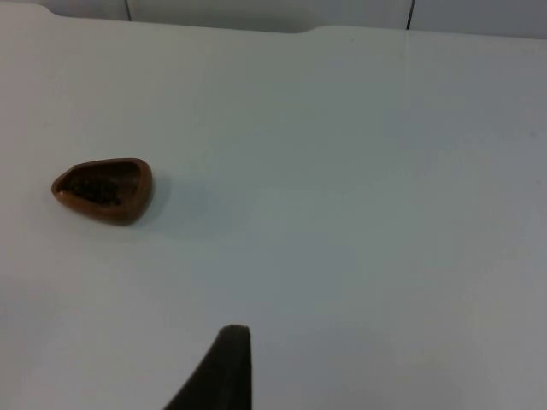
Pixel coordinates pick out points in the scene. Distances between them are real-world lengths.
1. Distance of the spot at <185, 108> relative to the spot at <347, 332>?
Estimated: 33.6 cm.
2. What is the depth value of the spot at <50, 334>?
Close to 42.2 cm.
3. Nearer to camera: the spot at <347, 332>, or the spot at <426, 41>?
The spot at <347, 332> is closer to the camera.
